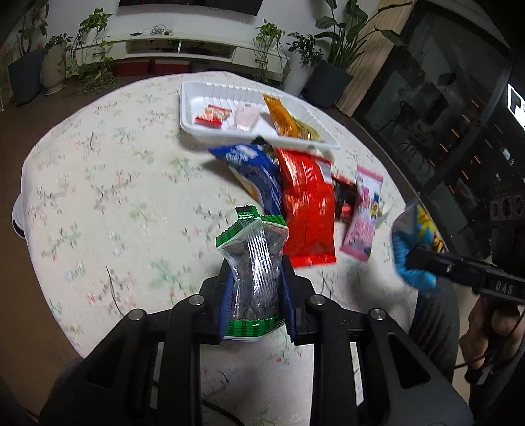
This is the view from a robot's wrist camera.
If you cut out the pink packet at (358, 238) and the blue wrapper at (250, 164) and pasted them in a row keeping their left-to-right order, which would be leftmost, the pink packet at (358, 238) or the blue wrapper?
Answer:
the blue wrapper
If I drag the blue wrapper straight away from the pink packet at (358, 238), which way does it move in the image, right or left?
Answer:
left
